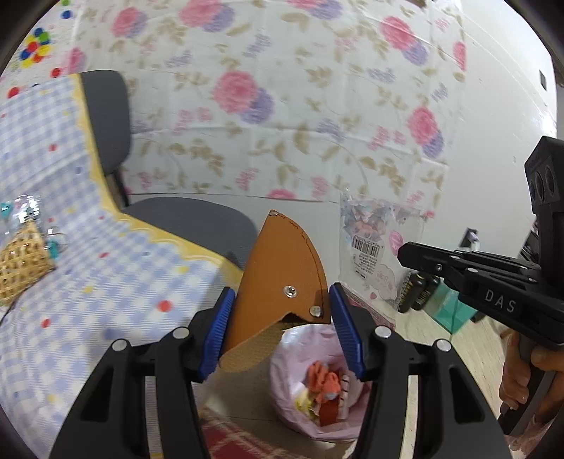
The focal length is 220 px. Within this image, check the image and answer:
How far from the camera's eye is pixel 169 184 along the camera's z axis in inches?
21.32

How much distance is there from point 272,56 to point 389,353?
55.2 cm

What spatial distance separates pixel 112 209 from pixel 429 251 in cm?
52.6

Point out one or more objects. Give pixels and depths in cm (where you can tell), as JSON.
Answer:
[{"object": "brown leather sheath", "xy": [279, 282], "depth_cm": 12.1}, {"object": "pink-lined trash bin", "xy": [300, 357]}]

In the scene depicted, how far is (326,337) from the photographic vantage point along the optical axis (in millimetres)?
453

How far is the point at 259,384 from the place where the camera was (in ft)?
1.723

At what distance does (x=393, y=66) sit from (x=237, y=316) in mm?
615

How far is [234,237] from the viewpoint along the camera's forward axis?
30.9cm

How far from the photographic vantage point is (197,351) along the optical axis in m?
0.069

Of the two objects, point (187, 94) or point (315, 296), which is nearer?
point (315, 296)

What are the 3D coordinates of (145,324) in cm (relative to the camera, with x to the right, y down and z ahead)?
(-13.3, 8.4, 17.1)

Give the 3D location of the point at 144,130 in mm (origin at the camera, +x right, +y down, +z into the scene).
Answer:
(-371, -292, 448)

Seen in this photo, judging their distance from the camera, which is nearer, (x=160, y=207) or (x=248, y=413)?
(x=160, y=207)

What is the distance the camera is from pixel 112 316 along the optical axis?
0.547 feet

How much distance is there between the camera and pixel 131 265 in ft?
0.774

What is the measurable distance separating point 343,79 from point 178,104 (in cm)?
40.7

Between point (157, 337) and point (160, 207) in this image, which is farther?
point (160, 207)

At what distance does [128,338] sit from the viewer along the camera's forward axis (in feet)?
0.498
